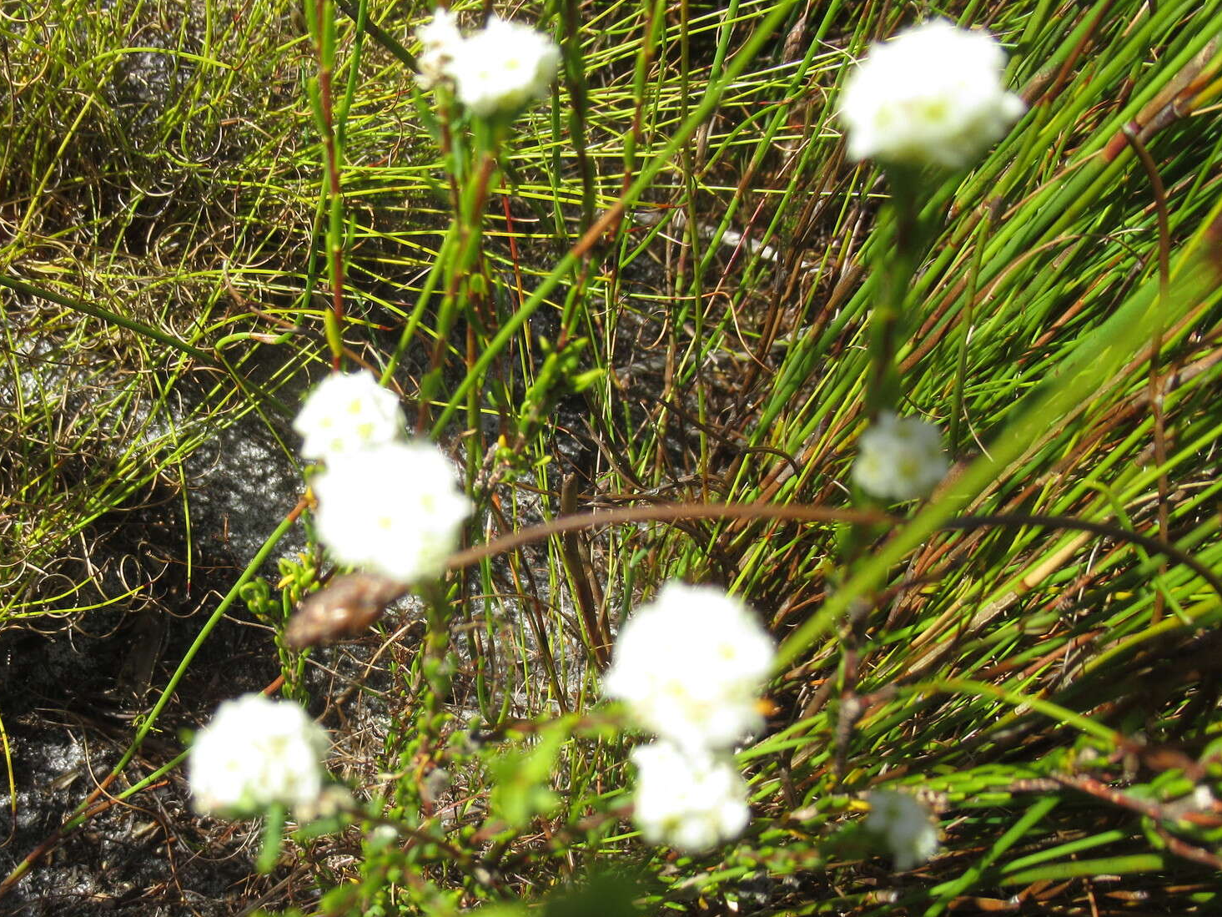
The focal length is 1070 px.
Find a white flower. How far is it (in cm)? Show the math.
Position in the image: (928, 98)
Edges: (839, 120), (1002, 79)
Size in pixels = √((1002 − 839)² + (120 − 79)²) = 168 px
True size ≈ 1.4 cm
Depth = focal length × true size / size in pixels = 1070 × 1.4 / 168 = 8.9 cm
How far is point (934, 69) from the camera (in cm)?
8.9
